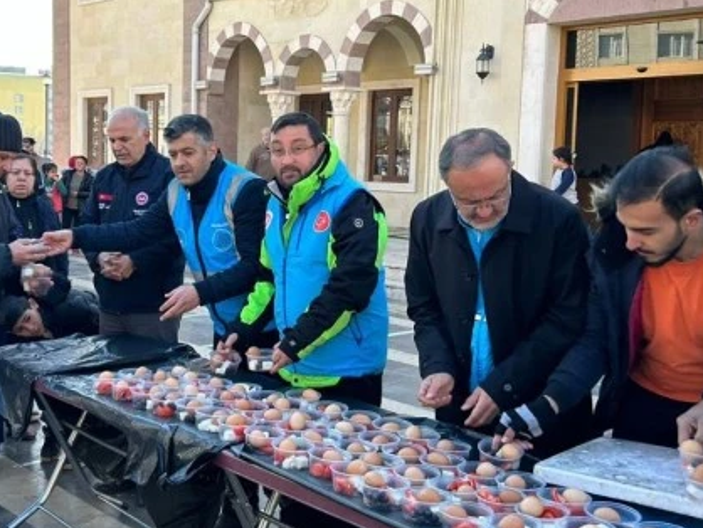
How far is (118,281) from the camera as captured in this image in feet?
14.2

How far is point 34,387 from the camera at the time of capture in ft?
11.2

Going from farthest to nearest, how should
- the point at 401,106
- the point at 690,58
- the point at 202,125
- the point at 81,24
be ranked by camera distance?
the point at 81,24, the point at 401,106, the point at 690,58, the point at 202,125

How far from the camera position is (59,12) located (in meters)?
21.0

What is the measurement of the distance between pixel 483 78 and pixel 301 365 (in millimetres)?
10208

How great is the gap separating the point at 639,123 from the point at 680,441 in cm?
1257

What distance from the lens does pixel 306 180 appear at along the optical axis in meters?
3.20

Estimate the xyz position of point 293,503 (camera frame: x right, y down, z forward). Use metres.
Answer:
(-0.23, 0.93, 3.37)

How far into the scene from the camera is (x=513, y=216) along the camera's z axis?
2774 millimetres

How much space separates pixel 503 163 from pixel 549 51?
10174mm

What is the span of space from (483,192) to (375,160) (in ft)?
48.5

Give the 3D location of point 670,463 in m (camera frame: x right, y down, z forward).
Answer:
(0.80, 0.50, 2.29)

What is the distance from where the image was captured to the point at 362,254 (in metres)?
3.14

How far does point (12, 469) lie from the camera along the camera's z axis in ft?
14.7

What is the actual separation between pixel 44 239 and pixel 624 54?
10183 millimetres

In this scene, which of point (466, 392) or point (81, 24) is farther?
point (81, 24)

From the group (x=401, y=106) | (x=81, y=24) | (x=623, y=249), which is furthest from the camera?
(x=81, y=24)

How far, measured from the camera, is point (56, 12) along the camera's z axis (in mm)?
21086

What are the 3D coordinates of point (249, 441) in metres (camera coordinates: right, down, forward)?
(-0.30, 0.52, 2.51)

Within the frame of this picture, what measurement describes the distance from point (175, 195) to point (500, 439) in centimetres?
214

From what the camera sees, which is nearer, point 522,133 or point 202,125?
point 202,125

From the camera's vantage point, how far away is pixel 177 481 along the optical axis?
2547mm

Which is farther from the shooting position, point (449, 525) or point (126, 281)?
point (126, 281)
